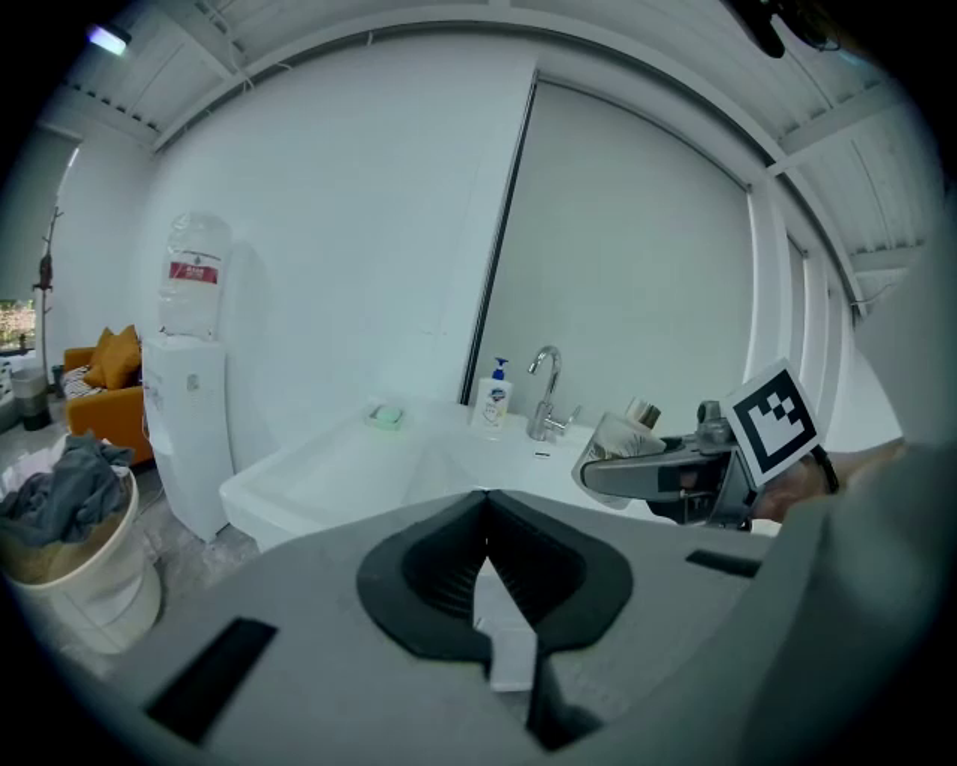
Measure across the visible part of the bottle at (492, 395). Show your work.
True size ≈ 19.4 cm
Edges: (486, 428), (501, 358)
Size in the image = √((501 - 486)² + (428 - 358)²) = 72 px
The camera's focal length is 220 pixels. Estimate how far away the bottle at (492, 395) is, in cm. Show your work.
Depth = focal length × true size / size in the image = 220 × 19.4 / 72 = 59.3 cm
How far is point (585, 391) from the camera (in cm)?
84.0
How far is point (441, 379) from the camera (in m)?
0.666
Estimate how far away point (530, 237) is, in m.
0.766
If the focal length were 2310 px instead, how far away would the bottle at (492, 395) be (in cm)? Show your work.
Depth = focal length × true size / size in the image = 2310 × 19.4 / 72 = 622.4 cm
